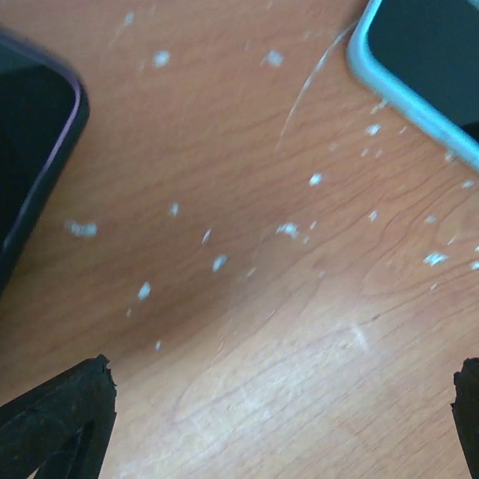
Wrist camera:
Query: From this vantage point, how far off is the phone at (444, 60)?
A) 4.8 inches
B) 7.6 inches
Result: B
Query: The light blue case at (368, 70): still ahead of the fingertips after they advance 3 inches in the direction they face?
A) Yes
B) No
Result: A
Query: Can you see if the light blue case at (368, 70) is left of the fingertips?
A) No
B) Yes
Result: A
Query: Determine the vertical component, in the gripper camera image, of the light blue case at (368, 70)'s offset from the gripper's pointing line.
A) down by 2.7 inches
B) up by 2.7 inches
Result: B
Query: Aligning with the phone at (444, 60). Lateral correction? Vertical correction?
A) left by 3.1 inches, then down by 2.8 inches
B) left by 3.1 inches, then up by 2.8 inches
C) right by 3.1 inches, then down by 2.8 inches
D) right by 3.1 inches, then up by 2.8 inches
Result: D
